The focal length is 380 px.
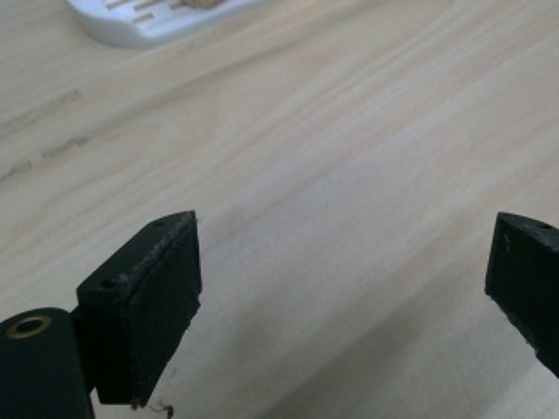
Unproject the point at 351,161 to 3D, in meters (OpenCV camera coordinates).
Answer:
(0.029, -0.019, 0.150)

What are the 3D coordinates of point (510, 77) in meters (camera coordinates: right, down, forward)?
(0.106, -0.061, 0.165)

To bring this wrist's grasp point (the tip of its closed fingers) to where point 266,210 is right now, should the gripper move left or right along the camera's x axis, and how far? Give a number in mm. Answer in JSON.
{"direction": "left", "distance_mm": 24}

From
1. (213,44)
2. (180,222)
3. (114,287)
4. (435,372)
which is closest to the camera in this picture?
(114,287)

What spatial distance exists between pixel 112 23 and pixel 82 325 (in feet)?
0.517

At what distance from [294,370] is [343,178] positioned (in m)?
0.072

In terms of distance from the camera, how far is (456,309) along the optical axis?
4.80 inches

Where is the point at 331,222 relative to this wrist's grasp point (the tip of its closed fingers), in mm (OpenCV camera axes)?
(0, -3, 27)

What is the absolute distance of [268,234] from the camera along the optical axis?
13.9 cm

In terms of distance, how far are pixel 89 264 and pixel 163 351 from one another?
75 millimetres

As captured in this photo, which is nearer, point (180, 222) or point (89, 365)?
point (89, 365)

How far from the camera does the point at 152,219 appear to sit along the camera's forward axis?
0.476 ft

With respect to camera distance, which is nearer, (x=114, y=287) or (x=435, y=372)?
(x=114, y=287)

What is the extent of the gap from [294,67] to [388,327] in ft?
0.397

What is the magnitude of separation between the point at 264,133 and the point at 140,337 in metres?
0.107

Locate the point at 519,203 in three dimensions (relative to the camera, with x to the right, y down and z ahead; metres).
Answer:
(0.092, -0.002, 0.137)

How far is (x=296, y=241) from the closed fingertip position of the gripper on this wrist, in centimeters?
2.8

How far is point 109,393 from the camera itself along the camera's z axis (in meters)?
0.071

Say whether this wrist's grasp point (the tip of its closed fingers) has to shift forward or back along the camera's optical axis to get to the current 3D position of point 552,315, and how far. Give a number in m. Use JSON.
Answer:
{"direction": "back", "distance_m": 0.040}

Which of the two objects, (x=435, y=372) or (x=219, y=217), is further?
(x=219, y=217)

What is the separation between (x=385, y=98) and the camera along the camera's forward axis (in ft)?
0.536

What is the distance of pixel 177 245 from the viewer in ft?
0.279

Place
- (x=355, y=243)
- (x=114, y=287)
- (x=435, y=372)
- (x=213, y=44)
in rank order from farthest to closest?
(x=213, y=44) > (x=355, y=243) > (x=435, y=372) > (x=114, y=287)

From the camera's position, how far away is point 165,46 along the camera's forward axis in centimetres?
18.6

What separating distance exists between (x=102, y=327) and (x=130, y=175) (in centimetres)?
9.8

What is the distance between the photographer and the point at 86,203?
15.1 cm

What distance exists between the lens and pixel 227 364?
0.121 m
